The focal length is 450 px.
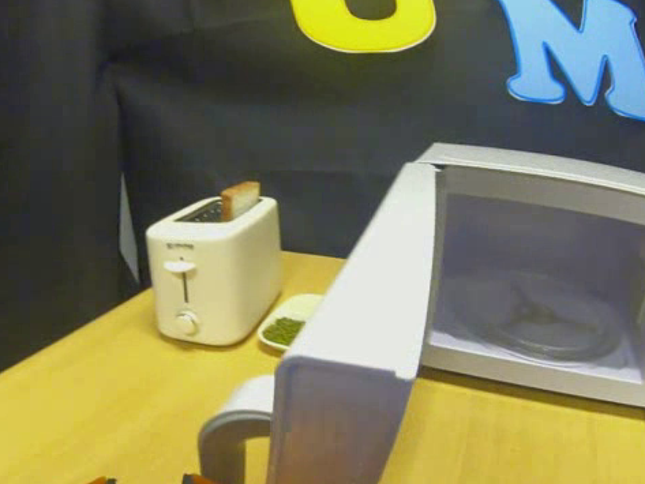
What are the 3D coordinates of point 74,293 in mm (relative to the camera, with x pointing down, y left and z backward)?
(125, 545, -872)

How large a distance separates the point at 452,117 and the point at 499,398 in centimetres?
56.8

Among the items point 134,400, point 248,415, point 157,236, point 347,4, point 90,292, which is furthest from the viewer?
point 90,292

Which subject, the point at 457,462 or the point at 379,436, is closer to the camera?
the point at 379,436

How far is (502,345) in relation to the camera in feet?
1.479

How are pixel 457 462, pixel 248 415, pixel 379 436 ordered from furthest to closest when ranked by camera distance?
pixel 457 462
pixel 248 415
pixel 379 436

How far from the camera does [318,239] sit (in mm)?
925

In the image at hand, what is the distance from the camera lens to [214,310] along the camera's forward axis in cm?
50.1

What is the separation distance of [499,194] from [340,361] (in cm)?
32.3

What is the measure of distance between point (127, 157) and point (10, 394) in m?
0.789

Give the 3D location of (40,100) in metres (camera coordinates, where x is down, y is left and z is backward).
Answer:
(-0.366, 0.540, -0.750)

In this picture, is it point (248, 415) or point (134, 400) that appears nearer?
point (248, 415)

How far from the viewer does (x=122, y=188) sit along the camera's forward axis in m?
1.010

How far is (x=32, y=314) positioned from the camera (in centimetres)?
76.6

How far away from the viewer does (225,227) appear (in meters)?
0.499

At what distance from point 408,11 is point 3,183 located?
87.4cm

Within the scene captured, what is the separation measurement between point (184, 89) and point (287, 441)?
976mm

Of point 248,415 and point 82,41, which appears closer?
point 248,415

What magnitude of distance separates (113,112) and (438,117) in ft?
2.370

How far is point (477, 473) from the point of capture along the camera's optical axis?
31.1cm

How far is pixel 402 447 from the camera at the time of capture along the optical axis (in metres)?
0.348

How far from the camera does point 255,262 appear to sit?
1.827 feet

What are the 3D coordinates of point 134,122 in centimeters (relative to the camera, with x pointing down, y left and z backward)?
(-34.8, 42.7, -98.4)
